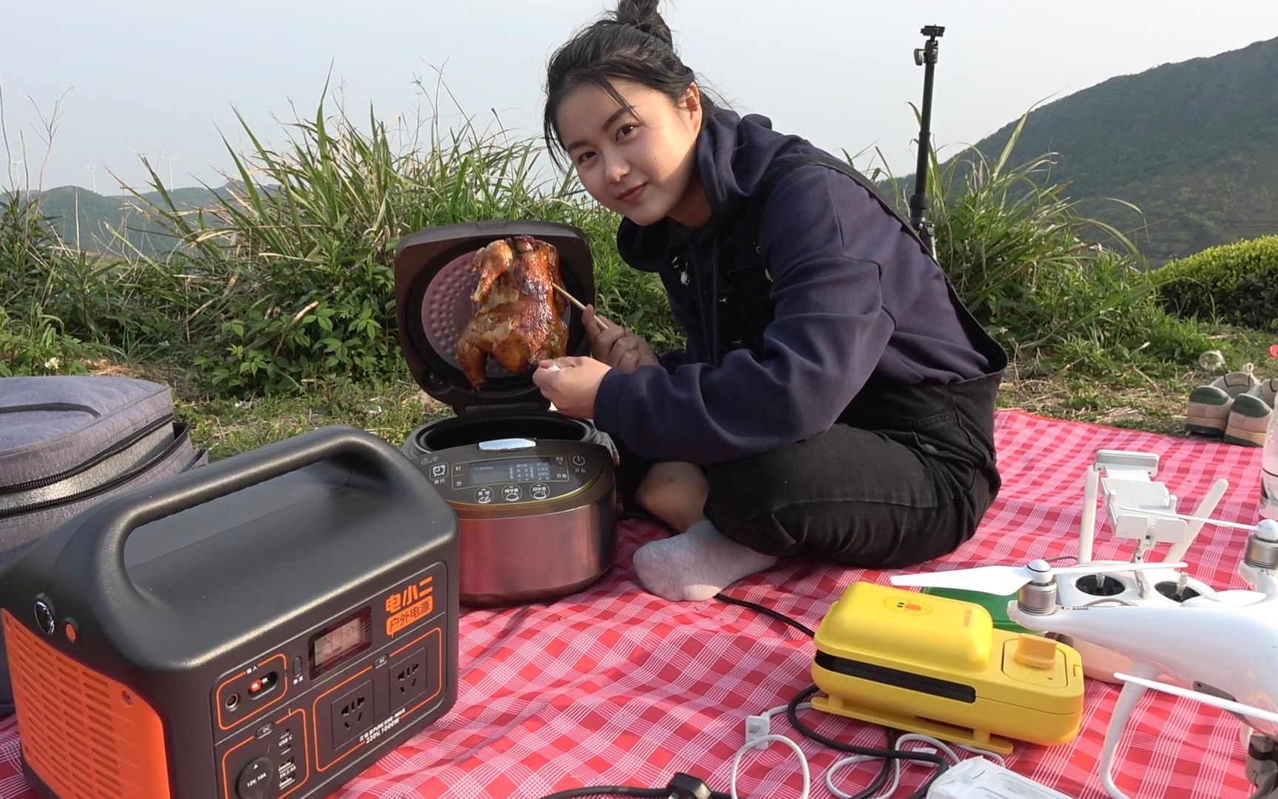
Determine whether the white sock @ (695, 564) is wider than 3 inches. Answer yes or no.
yes
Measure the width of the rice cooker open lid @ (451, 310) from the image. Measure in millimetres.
289 millimetres
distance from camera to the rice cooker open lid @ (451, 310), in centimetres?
161.1 centimetres
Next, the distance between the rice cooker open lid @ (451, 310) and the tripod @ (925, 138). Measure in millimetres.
1355 millimetres
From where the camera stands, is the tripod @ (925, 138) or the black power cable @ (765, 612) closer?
the black power cable
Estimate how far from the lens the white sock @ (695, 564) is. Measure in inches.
57.7 inches
